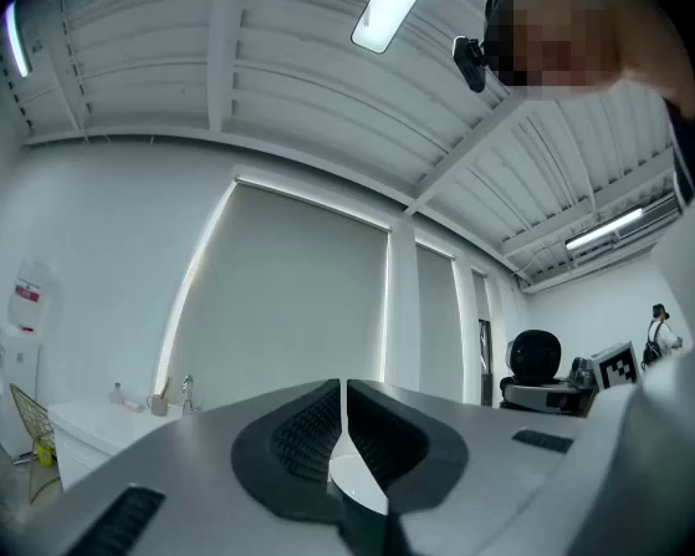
depth from camera for the point at x=354, y=367
[feet] Just the number.
=> 4.6
Is the point at x=471, y=295 or the point at x=199, y=188 the nearer one?
=> point at x=199, y=188
Can you tell me which is farther away, the point at x=422, y=270 or the point at x=337, y=243?
=> point at x=422, y=270
Guess how far the point at x=228, y=195 is from the lens. [feet] Just the number.
=> 4.6
